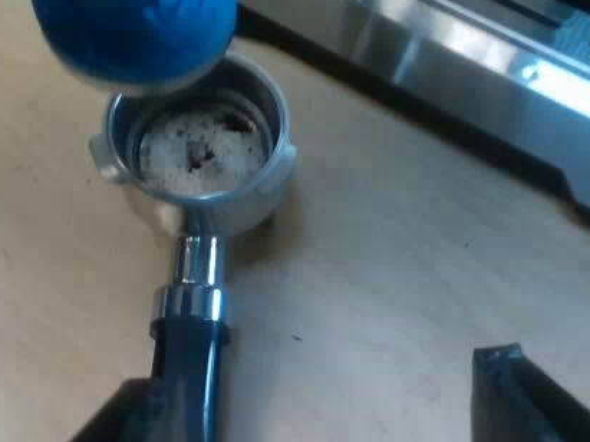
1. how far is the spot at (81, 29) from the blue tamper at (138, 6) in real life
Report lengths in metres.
0.017 m.
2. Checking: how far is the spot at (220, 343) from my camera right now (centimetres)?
27.6 cm.
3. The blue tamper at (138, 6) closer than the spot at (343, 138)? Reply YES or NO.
YES.
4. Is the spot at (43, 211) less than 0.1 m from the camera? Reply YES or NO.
NO.
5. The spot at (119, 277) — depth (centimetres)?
32.2 cm.
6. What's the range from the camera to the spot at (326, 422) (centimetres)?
29.4 cm.
